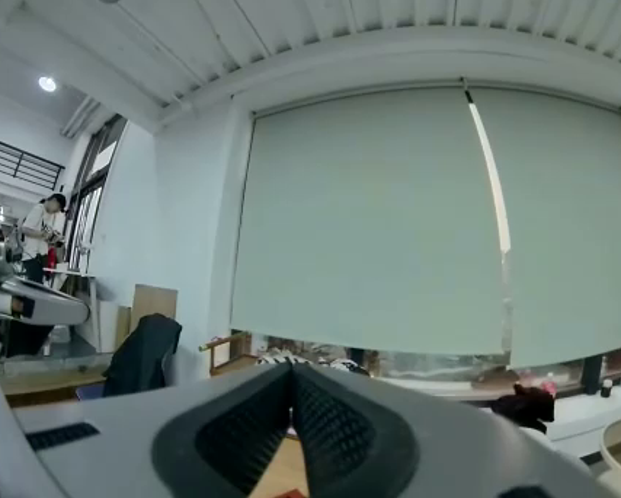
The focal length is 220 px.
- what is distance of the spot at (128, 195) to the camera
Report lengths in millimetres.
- roughly 1951 millimetres
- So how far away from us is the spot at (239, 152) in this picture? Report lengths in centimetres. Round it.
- roughly 161 centimetres
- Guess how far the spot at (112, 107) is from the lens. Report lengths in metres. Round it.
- roughly 1.48 metres
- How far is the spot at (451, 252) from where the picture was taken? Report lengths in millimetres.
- roughly 1106 millimetres
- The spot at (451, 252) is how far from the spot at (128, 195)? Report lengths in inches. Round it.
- roughly 118 inches
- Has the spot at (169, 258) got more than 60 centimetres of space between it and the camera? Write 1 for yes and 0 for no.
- 1
